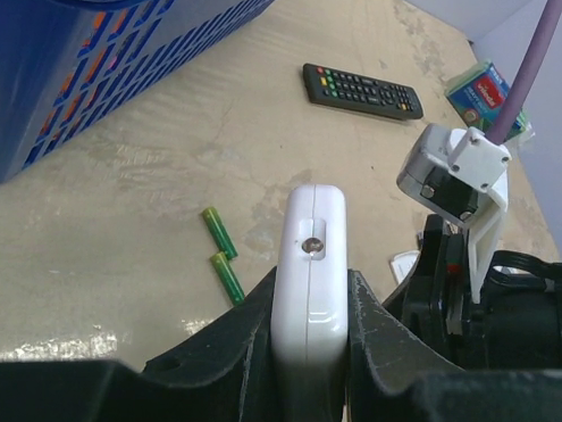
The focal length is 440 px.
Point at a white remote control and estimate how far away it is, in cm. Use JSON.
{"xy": [310, 287], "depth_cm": 9.9}
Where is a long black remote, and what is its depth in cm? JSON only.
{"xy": [333, 88], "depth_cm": 49.4}
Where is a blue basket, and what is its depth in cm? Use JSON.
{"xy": [86, 31], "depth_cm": 15.2}
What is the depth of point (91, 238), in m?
0.281
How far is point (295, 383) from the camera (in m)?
0.097
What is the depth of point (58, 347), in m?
0.246
